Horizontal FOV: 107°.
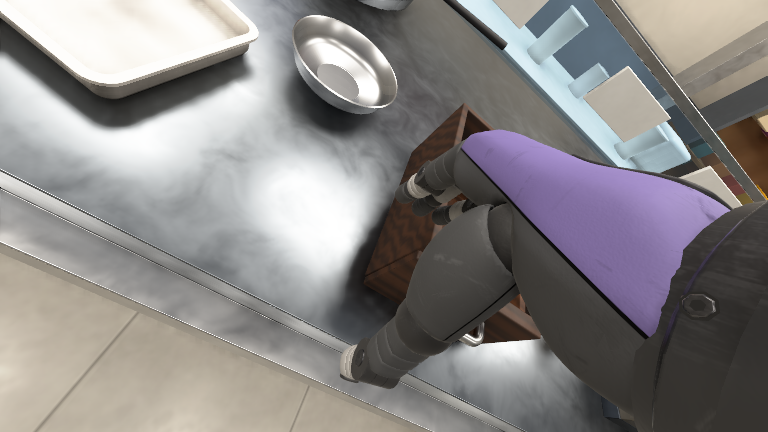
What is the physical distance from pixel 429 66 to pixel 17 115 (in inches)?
26.74

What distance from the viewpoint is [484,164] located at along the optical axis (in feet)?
0.326

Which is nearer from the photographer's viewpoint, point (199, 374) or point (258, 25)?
point (258, 25)

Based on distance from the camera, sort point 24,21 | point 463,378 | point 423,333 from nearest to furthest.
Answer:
point 423,333
point 24,21
point 463,378

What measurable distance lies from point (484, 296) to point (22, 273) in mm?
1235

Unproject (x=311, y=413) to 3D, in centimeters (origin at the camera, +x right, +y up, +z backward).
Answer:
(-25.5, -69.6, -100.2)

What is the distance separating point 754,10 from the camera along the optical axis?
2.030 m

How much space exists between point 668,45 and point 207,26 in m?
3.375

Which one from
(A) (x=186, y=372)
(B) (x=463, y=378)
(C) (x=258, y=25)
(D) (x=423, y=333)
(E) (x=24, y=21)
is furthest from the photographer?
(A) (x=186, y=372)

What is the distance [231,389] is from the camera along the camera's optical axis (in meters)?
0.912

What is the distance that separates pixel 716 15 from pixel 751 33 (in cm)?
75.7

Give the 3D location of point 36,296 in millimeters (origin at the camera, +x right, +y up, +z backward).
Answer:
(-942, -218, -771)

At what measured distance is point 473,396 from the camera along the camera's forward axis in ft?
1.231

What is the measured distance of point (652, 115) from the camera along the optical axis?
99.1cm

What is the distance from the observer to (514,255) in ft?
0.233

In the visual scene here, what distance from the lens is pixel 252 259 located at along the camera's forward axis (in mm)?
297

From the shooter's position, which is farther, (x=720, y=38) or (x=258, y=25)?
(x=720, y=38)

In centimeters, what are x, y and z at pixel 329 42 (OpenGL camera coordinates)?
(-9.3, 29.6, -48.5)

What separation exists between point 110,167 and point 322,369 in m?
0.299

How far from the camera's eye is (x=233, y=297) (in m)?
0.310

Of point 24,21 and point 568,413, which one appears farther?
point 568,413

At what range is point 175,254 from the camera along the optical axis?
263 mm
